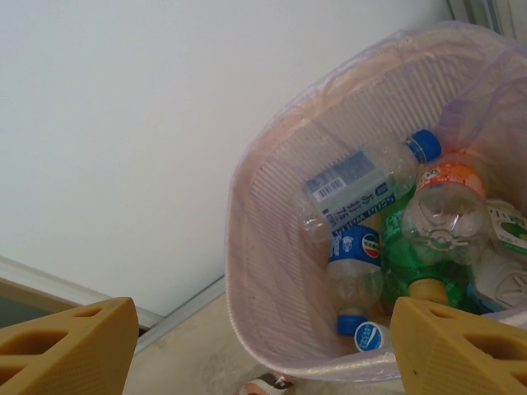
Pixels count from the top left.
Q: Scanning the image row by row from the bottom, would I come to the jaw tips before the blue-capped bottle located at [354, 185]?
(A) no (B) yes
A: (B)
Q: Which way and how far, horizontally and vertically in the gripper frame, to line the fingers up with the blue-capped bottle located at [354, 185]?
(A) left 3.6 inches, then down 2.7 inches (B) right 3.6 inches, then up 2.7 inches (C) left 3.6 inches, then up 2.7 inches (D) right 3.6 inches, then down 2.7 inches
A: (D)
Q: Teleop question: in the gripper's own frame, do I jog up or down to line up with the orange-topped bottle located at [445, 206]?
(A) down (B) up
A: (A)
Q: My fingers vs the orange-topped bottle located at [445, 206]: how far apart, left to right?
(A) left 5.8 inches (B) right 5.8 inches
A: (B)
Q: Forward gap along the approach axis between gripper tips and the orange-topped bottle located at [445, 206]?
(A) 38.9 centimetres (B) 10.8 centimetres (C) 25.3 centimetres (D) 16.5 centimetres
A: (D)
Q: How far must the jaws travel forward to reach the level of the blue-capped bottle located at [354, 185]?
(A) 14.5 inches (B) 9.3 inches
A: (B)
